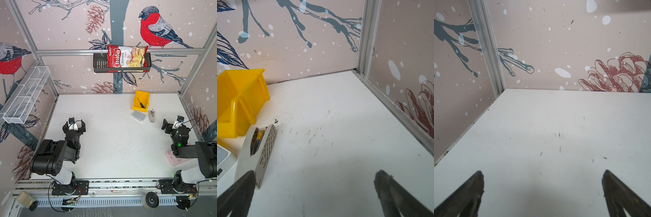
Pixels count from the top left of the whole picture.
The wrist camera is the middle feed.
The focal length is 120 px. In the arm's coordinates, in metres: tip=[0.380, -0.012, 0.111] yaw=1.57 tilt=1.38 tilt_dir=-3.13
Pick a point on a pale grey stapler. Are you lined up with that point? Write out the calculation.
Pale grey stapler: at (259, 150)
Where the gripper would land if lowered vertically: (318, 215)
Error right in the image ≈ -0.095 m
Error up in the image ≈ 0.076 m
Image right, in the arm's axes = (cos(yaw), sin(yaw)) = (cos(1.57), sin(1.57)) = (0.001, 1.000)
Image up, in the arm's axes = (-sin(yaw), cos(yaw)) = (-1.000, 0.001)
Move = error right × image right + error up × image up = -0.095 × (0.001, 1.000) + 0.076 × (-1.000, 0.001) = (-0.076, -0.095) m
New position = tip + move = (0.380, -0.012) + (-0.076, -0.095) = (0.304, -0.107) m
Length of the move = √((-0.076)² + (-0.095)²) = 0.122 m
Lined up (within 0.02 m)? 0.122 ≥ 0.02, so no
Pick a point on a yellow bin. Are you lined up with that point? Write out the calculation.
Yellow bin: at (223, 105)
Where the gripper would land if lowered vertically: (318, 215)
Error right in the image ≈ -0.254 m
Error up in the image ≈ 0.227 m
Image right, in the arm's axes = (cos(yaw), sin(yaw)) = (cos(1.57), sin(1.57)) = (0.001, 1.000)
Image up, in the arm's axes = (-sin(yaw), cos(yaw)) = (-1.000, 0.001)
Move = error right × image right + error up × image up = -0.254 × (0.001, 1.000) + 0.227 × (-1.000, 0.001) = (-0.227, -0.254) m
New position = tip + move = (0.380, -0.012) + (-0.227, -0.254) = (0.153, -0.266) m
Length of the move = √((-0.227)² + (-0.254)²) = 0.341 m
Lined up (within 0.02 m)? 0.341 ≥ 0.02, so no
